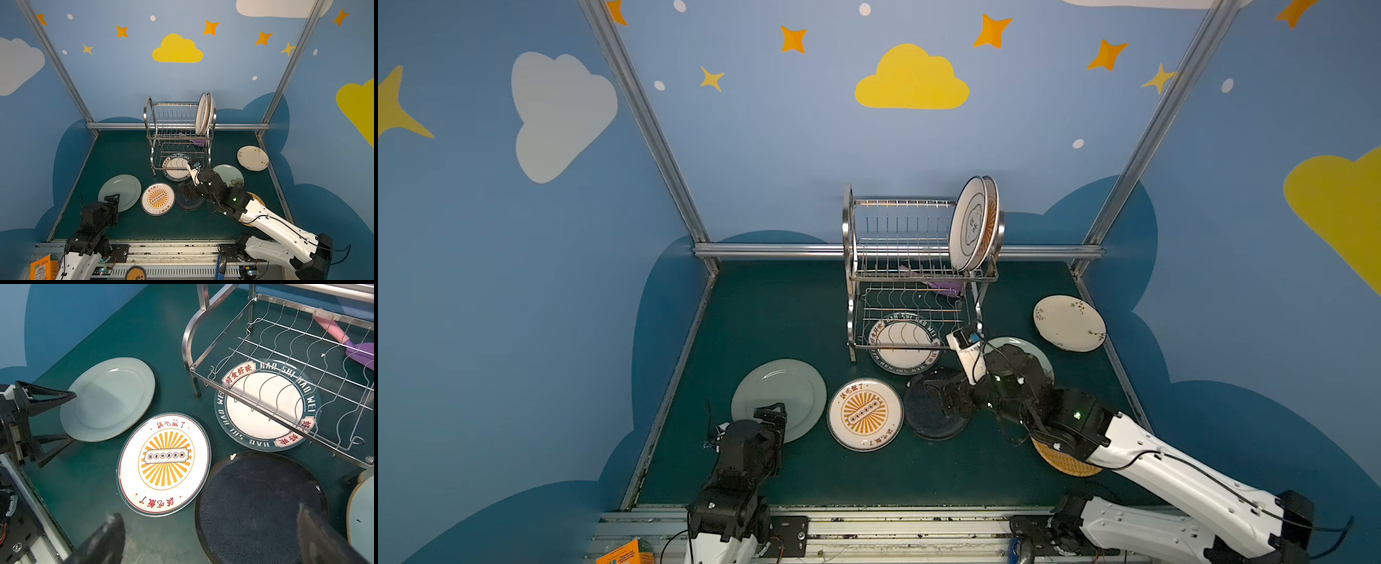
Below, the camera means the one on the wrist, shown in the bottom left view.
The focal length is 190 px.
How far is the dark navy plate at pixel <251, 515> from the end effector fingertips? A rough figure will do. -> ~233 mm
